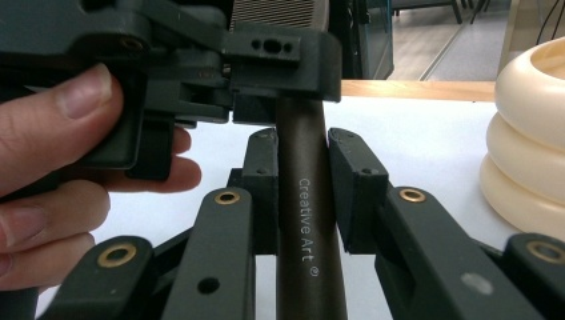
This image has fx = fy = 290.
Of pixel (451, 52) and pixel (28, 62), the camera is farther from pixel (451, 52).
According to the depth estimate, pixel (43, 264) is 100 millimetres from the camera.
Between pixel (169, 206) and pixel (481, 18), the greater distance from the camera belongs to pixel (481, 18).
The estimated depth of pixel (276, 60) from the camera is 89 millimetres.
